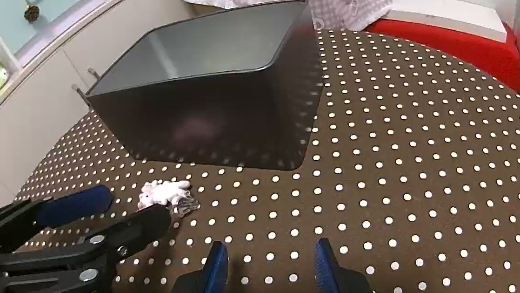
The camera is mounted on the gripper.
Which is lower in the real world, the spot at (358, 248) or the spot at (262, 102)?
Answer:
The spot at (358, 248).
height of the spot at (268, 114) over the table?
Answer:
1.7 inches.
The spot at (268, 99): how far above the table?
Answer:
2.0 inches.
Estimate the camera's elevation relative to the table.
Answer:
5.0 inches.
